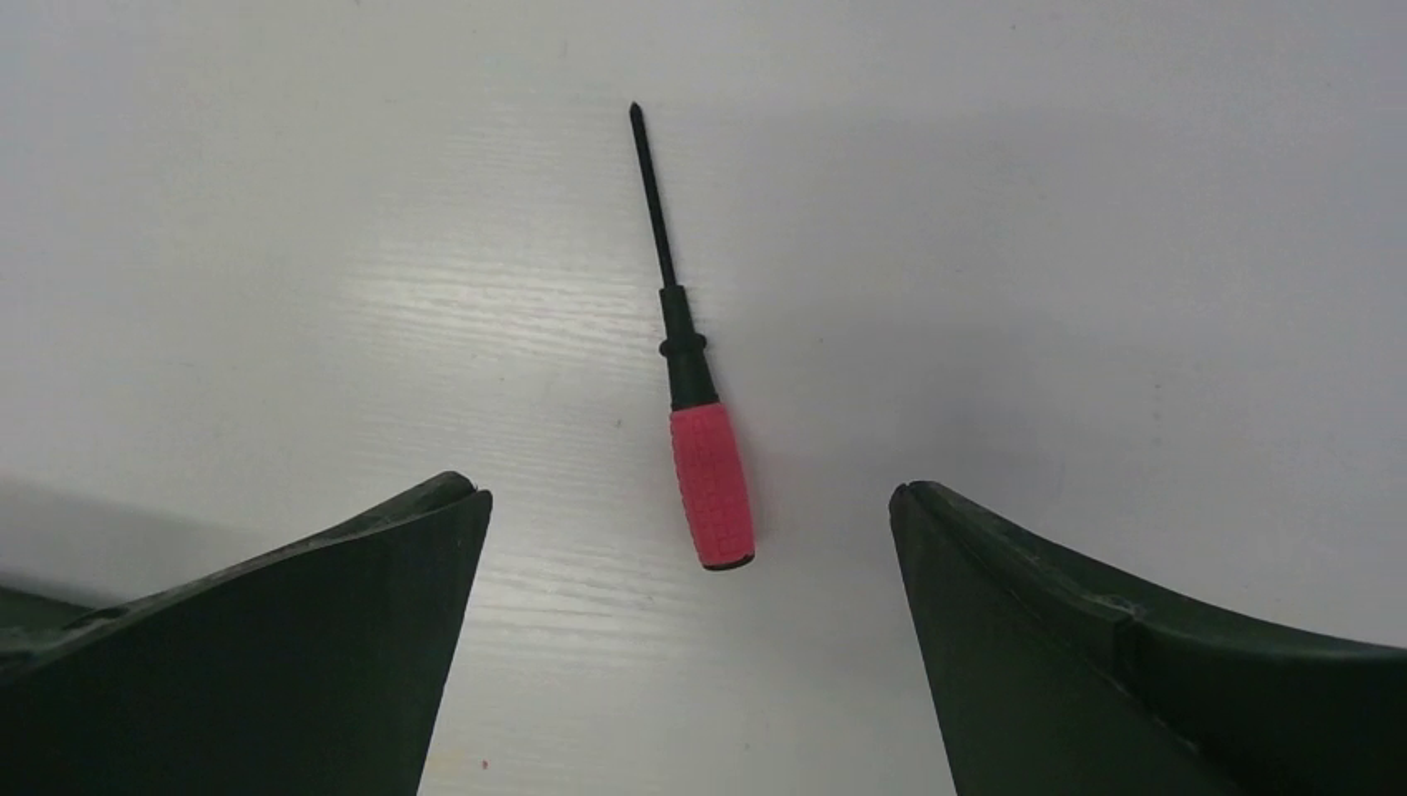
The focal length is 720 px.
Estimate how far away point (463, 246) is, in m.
0.253
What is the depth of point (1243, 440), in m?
0.248
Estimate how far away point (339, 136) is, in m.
0.252
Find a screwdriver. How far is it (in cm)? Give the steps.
Position in the image: (701, 427)
Opposite edges: (630, 109), (730, 567)
Apparent size = sqrt((730 - 630)**2 + (567 - 109)**2) = 469 px
Real size ~ 16.0 cm
Distance = focal length * real size / apparent size = 720 * 16.0 / 469 = 24.6 cm
